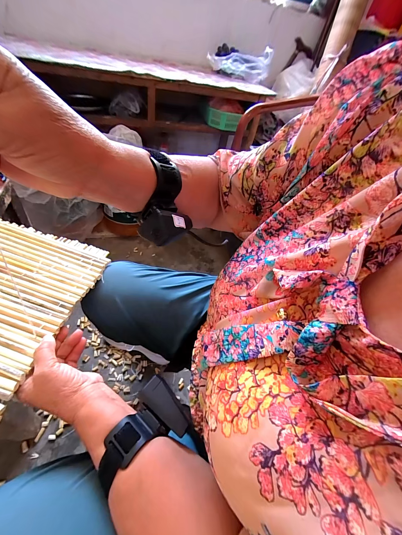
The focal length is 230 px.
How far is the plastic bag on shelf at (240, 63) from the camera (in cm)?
111.6
